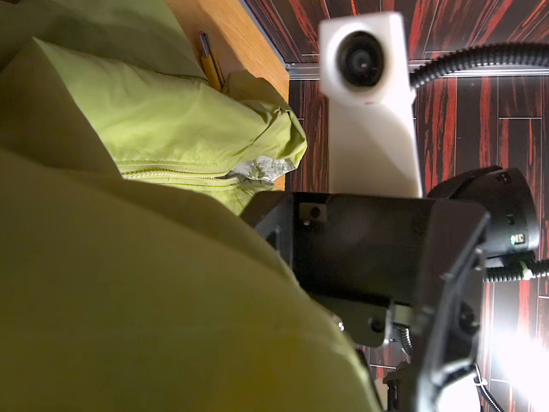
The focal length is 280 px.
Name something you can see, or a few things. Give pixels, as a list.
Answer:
- jacket (96, 297)

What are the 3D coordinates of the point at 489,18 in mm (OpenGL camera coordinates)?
(448, 370, -510)

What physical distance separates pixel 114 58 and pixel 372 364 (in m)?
0.864

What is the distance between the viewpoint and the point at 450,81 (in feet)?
2.369

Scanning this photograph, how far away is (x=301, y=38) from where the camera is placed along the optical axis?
2.354 feet

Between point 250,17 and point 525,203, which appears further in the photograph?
point 250,17

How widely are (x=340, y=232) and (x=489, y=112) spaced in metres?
0.823

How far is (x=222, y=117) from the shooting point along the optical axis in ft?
1.145

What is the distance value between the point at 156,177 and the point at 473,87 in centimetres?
82.0

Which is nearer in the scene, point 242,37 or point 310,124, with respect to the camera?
point 242,37

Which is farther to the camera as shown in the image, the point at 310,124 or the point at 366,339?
the point at 310,124

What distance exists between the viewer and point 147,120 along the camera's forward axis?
0.301m

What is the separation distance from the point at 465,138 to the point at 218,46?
25.73 inches

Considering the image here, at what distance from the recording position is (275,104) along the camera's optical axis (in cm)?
41.4

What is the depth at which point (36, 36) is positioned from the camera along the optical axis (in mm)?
236

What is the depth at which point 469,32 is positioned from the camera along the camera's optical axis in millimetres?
571

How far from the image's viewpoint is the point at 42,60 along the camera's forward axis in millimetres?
217

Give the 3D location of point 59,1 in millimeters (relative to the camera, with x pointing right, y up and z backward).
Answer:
(-149, 137, -247)
